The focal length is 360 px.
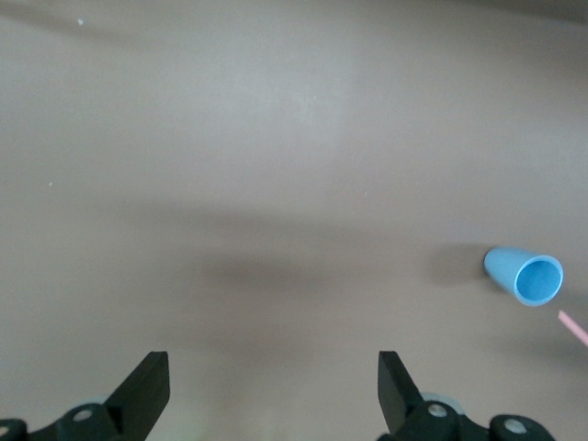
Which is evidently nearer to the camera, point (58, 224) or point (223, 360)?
point (58, 224)

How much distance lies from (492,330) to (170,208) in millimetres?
634

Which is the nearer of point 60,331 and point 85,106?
point 85,106

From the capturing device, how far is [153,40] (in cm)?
52.5

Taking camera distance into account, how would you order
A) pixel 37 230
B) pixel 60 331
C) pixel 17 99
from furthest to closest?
pixel 60 331 > pixel 37 230 > pixel 17 99

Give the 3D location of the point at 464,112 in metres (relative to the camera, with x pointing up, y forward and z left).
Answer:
(0.184, 0.581, -0.275)

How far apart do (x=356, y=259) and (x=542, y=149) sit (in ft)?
1.21

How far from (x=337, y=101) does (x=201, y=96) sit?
0.21m

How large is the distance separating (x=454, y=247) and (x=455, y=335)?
176 millimetres

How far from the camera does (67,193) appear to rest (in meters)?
0.56

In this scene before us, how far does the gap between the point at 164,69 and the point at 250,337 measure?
0.47 m

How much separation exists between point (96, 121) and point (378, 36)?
0.45m

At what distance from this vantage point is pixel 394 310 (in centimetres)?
65.3

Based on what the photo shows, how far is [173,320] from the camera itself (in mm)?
625

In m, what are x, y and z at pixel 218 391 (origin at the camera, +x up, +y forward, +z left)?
(-0.314, 0.664, 0.147)

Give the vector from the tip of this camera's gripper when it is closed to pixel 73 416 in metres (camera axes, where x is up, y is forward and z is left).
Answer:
(0.007, -0.063, 0.054)

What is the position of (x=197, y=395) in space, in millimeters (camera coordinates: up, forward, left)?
(-320, 663, 185)

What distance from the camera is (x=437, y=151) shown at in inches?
23.34

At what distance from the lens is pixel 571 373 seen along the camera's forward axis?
28.20 inches

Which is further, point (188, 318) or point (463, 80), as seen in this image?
point (188, 318)

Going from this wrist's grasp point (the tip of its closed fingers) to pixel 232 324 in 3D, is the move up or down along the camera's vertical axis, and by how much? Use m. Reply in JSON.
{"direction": "down", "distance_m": 0.117}

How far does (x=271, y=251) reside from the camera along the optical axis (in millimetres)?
611

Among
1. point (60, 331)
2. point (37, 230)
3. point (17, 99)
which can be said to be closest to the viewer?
point (17, 99)

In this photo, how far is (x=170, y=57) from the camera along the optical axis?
1.744 ft

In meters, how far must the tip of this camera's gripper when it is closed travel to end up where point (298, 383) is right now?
0.56

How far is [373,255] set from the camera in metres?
0.63

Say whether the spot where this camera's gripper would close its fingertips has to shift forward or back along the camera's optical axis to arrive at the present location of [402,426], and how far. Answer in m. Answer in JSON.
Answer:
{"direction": "back", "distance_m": 0.065}
